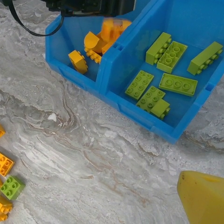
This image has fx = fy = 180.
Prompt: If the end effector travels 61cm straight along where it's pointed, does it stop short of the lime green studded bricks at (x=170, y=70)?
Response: No.

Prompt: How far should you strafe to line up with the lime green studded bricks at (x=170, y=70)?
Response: 16.8cm to the right.

